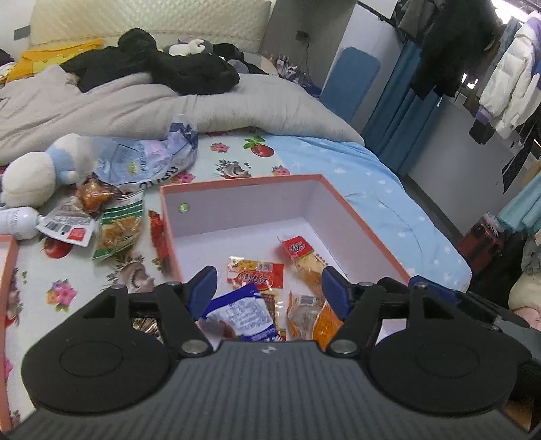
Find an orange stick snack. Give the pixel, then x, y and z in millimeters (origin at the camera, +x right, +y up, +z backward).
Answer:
(304, 260), at (64, -90, -467)

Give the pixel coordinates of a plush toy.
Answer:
(37, 172)

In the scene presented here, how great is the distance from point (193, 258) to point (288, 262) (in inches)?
6.81

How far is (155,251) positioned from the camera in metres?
0.405

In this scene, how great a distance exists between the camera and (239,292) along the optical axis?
365 millimetres

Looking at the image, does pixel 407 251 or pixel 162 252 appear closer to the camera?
pixel 162 252

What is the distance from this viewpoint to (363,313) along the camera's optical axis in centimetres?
7.8

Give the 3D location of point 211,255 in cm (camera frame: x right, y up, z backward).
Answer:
(-10.3, -7.4, -43.0)

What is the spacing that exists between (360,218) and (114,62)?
0.948m

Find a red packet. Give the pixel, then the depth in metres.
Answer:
(256, 272), 0.419 metres

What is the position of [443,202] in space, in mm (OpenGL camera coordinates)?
(1602, 94, -1953)

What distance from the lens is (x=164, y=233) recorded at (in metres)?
0.369

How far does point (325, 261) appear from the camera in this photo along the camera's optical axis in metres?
0.481

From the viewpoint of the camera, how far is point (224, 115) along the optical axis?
0.694 meters

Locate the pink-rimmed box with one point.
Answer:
(236, 184)

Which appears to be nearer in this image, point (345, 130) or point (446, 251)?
point (446, 251)

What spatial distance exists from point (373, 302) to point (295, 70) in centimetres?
220.4

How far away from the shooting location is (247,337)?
11.45 inches

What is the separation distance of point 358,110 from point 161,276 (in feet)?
7.663

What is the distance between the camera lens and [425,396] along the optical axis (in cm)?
3.6

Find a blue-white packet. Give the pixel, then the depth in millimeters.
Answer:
(242, 312), 333 millimeters

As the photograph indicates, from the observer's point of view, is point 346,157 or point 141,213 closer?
point 141,213
